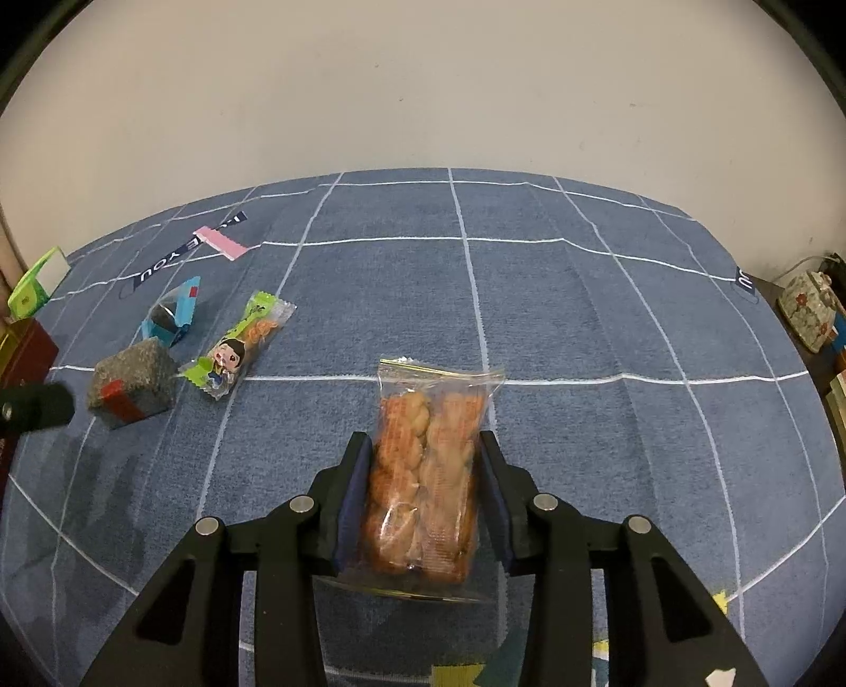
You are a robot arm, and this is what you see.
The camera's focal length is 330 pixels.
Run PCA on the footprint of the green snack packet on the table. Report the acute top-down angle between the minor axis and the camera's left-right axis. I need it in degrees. 19
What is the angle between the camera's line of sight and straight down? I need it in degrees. 41
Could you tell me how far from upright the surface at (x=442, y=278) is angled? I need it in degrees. 90
